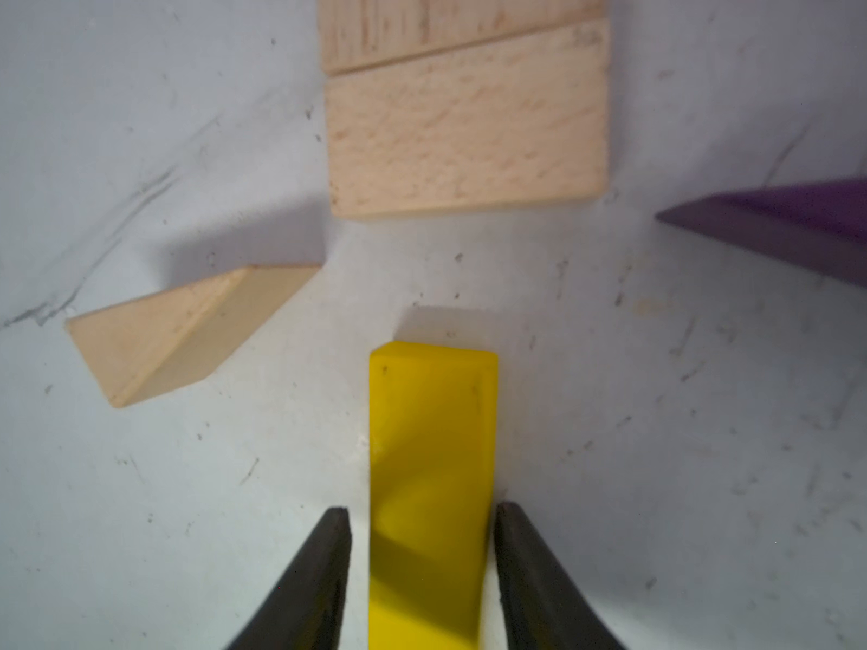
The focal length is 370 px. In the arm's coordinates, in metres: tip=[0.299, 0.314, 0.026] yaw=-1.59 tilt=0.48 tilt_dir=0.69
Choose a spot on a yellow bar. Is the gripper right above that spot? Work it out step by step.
Yellow bar: pixel (434, 387)
Going straight down, the gripper lands at: (421, 527)
Gap right in the image: about 0.005 m
Gap up in the image: about 0.037 m
Image right, in the arm's axes = (cos(yaw), sin(yaw)) = (cos(-1.59), sin(-1.59)) = (-0.019, -1.000)
Image up, in the arm's axes = (-sin(yaw), cos(yaw)) = (1.000, -0.019)
Move = gap right * image right + gap up * image up = 0.005 * (-0.019, -1.000) + 0.037 * (1.000, -0.019) = (0.037, -0.006) m
New position = tip + move = (0.299, 0.314) + (0.037, -0.006) = (0.336, 0.308) m
Distance to move = sqrt(0.037^2 + (-0.006)^2) = 0.037 m
Lined up (within 0.02 m)? 0.037 >= 0.02, so no
